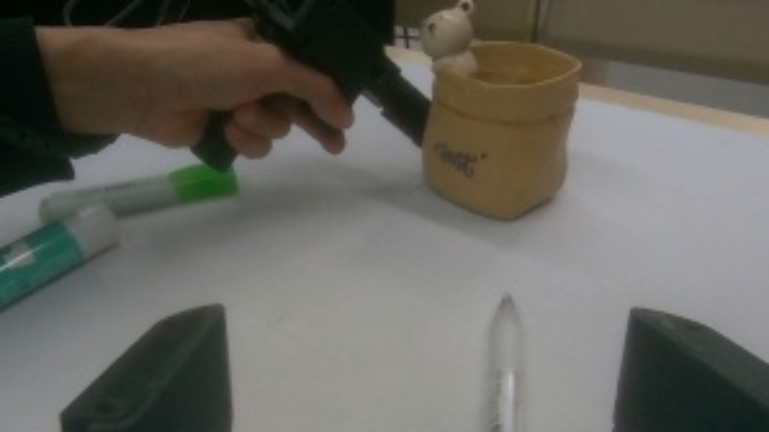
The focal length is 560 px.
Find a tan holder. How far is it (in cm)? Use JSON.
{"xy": [495, 137], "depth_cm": 29.3}
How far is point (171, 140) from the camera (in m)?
0.297
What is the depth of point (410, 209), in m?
0.339
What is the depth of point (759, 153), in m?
0.377
